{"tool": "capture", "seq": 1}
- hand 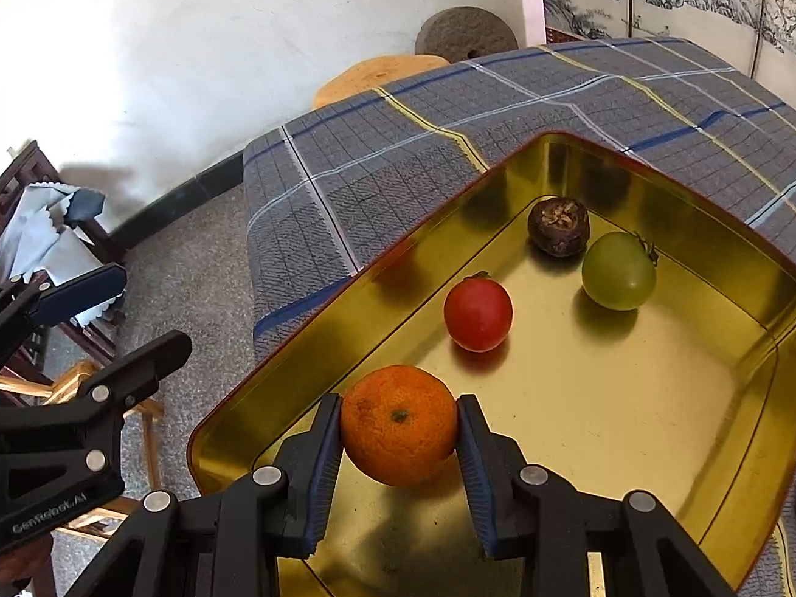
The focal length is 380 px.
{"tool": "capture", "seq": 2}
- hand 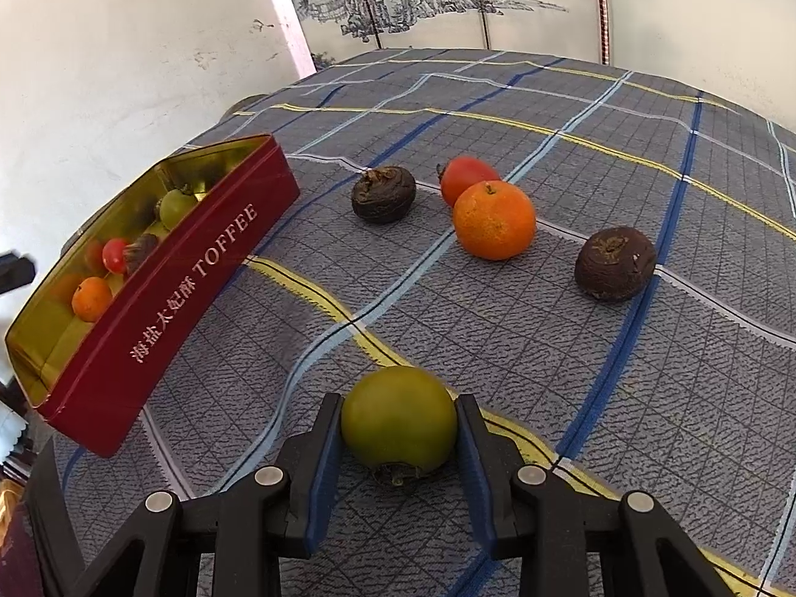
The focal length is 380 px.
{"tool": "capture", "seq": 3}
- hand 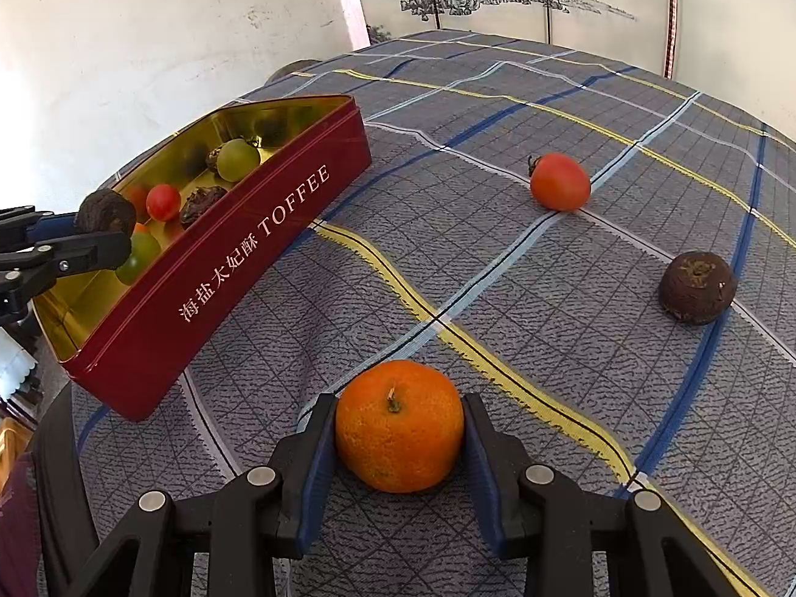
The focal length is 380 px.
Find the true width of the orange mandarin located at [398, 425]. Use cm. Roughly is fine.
4
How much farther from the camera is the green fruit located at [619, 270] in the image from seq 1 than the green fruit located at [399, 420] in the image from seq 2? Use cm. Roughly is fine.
4
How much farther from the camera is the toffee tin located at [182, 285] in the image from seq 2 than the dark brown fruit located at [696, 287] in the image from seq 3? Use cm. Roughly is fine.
6
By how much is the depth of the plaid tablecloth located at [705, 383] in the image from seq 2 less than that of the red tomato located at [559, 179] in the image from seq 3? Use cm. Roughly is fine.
6
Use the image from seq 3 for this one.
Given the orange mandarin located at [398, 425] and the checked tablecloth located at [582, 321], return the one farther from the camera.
checked tablecloth
